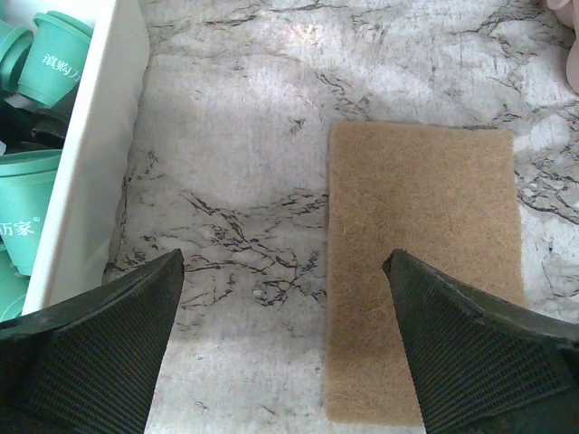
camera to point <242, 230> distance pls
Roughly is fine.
approximately 7 in
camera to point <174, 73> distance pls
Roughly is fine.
approximately 8 in
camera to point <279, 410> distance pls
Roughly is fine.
approximately 6 in
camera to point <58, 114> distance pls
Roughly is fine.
approximately 6 in
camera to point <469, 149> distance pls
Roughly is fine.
approximately 7 in
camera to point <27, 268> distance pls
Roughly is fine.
approximately 5 in
